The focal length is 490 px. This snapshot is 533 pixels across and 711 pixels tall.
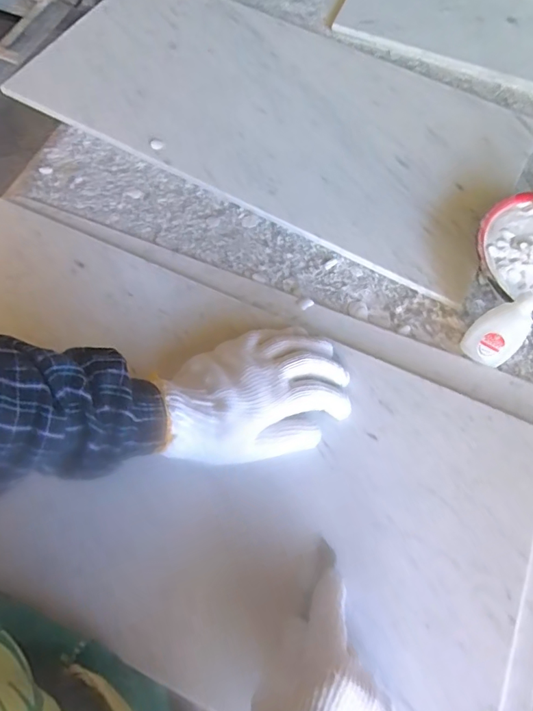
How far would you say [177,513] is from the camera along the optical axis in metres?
0.404

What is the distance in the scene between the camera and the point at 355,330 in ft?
1.605

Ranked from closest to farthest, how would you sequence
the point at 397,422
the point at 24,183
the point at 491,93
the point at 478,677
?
the point at 478,677 < the point at 397,422 < the point at 24,183 < the point at 491,93

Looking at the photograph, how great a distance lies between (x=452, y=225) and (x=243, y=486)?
0.359 m

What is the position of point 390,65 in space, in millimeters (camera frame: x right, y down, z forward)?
(167, -390, 656)

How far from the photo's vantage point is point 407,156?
0.572 m

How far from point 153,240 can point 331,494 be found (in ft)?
1.043

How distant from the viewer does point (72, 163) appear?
1.852 ft

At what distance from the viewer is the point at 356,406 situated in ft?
1.462

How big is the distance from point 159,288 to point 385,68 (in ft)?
1.454

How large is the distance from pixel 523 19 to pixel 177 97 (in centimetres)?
50.9

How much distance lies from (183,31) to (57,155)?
0.842 ft

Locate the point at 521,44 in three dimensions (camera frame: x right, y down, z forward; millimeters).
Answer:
(350, -428, 673)

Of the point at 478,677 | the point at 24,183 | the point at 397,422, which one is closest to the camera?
the point at 478,677

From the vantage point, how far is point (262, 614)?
14.38 inches

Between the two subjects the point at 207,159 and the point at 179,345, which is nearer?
the point at 179,345

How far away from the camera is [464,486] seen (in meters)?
0.420

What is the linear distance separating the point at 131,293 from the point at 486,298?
1.203ft

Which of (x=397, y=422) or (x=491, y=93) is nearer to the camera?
(x=397, y=422)

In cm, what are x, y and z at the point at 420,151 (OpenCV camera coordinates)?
(18.1, -24.0, 57.7)

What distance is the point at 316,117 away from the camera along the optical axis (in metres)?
0.587

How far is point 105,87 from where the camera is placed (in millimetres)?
614

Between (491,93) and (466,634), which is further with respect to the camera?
(491,93)
